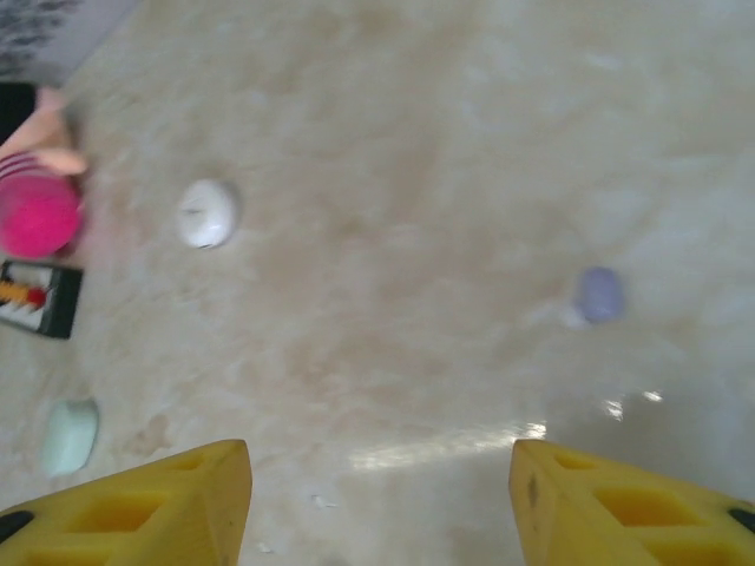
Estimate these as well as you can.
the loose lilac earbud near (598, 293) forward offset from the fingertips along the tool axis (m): 0.091
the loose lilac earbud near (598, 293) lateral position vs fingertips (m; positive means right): 0.085
